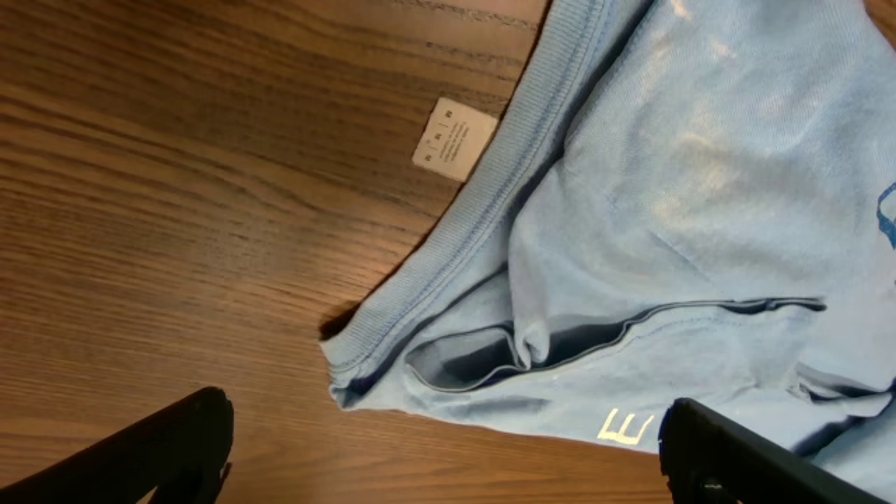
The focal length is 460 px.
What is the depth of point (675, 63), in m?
0.152
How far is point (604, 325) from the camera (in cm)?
21.4
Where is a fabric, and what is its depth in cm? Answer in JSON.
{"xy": [651, 266], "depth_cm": 19.5}
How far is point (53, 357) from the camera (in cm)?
19.3
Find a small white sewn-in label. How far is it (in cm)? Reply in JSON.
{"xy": [458, 132], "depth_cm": 16.3}
